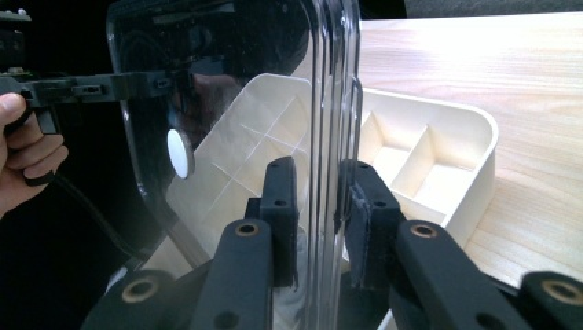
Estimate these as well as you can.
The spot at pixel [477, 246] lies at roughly 22.0 centimetres from the camera.
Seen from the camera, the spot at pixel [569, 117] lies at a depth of 23.1 centimetres.
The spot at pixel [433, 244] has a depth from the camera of 6.4 centimetres.
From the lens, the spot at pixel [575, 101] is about 23.5 centimetres away.
